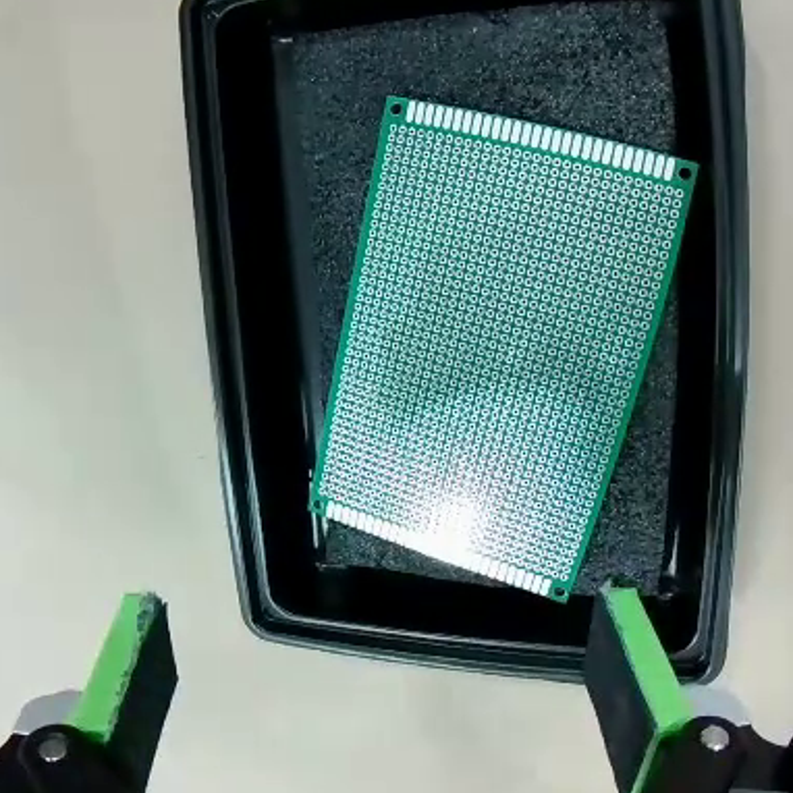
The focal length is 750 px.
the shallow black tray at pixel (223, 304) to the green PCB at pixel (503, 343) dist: 0.075 metres.
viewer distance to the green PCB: 0.189 metres.
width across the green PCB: 0.079 metres.
